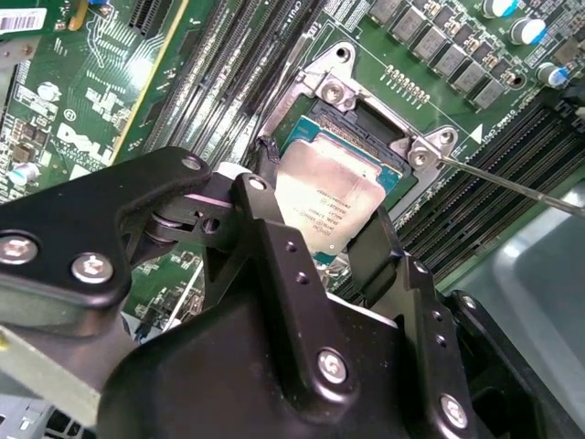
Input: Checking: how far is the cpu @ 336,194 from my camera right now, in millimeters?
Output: 147 millimeters
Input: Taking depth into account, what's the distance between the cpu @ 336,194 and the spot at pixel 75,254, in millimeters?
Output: 102 millimeters
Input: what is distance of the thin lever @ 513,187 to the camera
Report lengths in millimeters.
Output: 115 millimeters
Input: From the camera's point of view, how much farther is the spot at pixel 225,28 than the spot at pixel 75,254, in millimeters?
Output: 72 millimeters
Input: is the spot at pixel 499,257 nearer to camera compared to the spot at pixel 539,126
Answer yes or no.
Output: no
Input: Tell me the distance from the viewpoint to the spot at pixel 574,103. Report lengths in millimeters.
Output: 131 millimeters
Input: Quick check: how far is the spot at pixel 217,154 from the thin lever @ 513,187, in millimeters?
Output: 115 millimeters
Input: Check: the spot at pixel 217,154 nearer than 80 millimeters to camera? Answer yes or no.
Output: no
